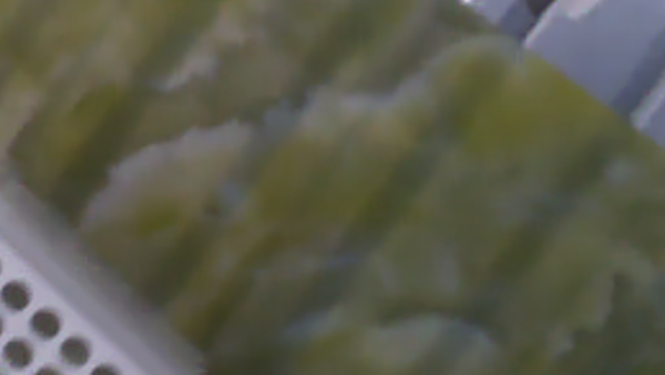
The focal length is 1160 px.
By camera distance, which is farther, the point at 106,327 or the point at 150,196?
the point at 150,196

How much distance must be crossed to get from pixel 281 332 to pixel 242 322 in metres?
0.012

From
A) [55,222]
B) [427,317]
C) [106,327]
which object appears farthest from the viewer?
[427,317]

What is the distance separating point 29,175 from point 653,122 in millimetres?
186

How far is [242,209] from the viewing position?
347 mm

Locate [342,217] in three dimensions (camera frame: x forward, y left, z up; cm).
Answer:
(35.0, -0.3, -0.9)

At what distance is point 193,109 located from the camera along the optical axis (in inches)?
13.53

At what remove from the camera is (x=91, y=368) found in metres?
0.289

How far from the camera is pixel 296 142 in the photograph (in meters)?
0.347

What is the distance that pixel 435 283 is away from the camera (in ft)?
1.162

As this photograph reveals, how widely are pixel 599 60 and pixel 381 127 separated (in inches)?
2.63

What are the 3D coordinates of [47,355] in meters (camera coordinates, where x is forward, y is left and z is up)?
(0.288, 0.072, -0.043)

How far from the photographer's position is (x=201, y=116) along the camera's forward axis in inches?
13.54

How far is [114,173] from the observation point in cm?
34.2

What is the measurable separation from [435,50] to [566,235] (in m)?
0.067

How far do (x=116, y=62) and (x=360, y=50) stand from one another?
2.85 inches

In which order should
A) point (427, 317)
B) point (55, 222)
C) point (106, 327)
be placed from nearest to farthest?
1. point (106, 327)
2. point (55, 222)
3. point (427, 317)

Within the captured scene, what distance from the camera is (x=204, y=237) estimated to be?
13.63 inches

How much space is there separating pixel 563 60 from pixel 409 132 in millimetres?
50

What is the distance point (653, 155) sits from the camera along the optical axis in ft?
1.178

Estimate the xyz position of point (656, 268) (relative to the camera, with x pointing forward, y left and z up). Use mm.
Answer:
(361, -94, -24)

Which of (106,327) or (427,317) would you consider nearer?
(106,327)
